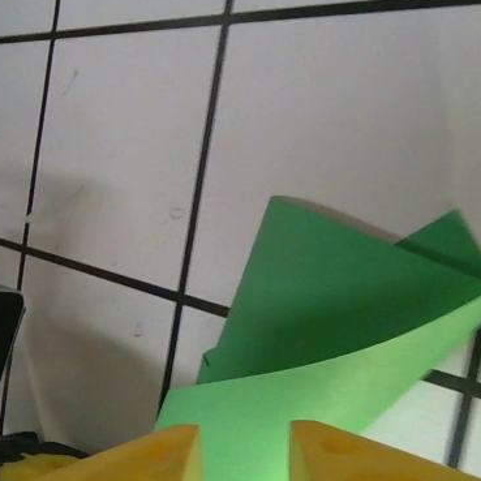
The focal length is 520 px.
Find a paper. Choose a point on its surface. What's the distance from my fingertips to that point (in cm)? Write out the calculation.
Where the fingertips would meet: at (243, 449), depth: about 9.3 cm
Paper: at (343, 316), depth: about 15.3 cm
Ahead = object depth - fingertip depth = 15.3 - 9.3 = 6.0 cm
Right of the fingertips: about 3.1 cm
Down from the fingertips: about -1.8 cm
Total distance = sqrt(ahead^2 + right^2 + down^2) = sqrt(6.0^2 + 3.1^2 + (-1.8)^2) = 7.0 cm
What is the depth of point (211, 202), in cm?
18.2
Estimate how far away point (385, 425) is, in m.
0.14
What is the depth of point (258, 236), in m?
0.17
